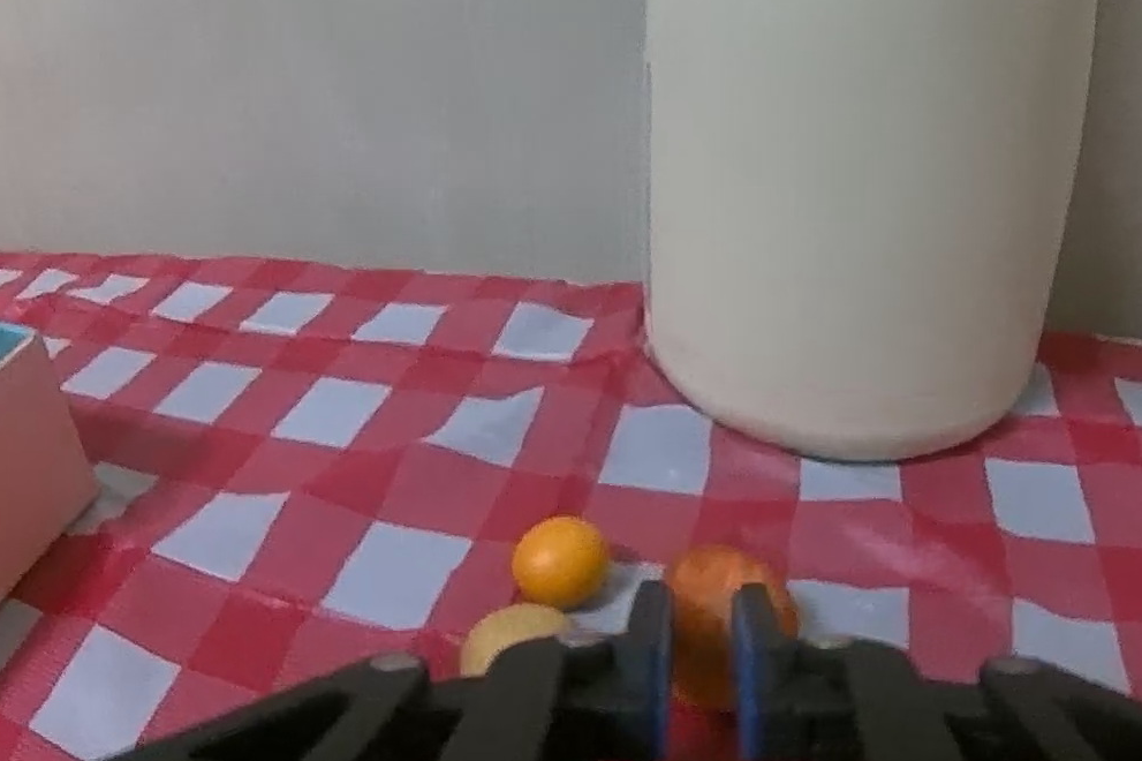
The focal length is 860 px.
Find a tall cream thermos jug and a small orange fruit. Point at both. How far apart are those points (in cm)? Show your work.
Tall cream thermos jug: pixel (864, 78), depth: about 18.6 cm
Small orange fruit: pixel (559, 563), depth: about 19.0 cm
Offset in the image plane: about 13.1 cm
Depth offset = 19.0 - 18.6 = 0.4 cm
Distance = sqrt(offset in the image plane^2 + depth offset^2) = sqrt(13.1^2 + 0.4^2) = 13.1 cm
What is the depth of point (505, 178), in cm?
37.4
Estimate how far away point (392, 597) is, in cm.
19.6
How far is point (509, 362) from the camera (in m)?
0.286
